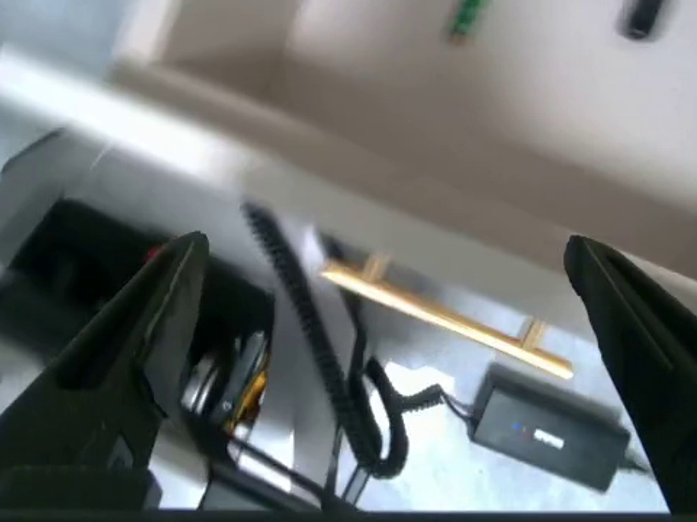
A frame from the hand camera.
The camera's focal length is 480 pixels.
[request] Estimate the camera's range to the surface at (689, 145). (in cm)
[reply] I'd estimate 31.6 centimetres.
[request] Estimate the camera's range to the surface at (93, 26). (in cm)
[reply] I'd estimate 78.7 centimetres.
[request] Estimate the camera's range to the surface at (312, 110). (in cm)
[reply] I'd estimate 33.7 centimetres.
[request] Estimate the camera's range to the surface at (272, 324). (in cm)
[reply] I'd estimate 50.9 centimetres.
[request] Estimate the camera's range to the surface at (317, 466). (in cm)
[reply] I'd estimate 51.4 centimetres.
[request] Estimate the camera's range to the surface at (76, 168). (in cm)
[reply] I'd estimate 53.3 centimetres.
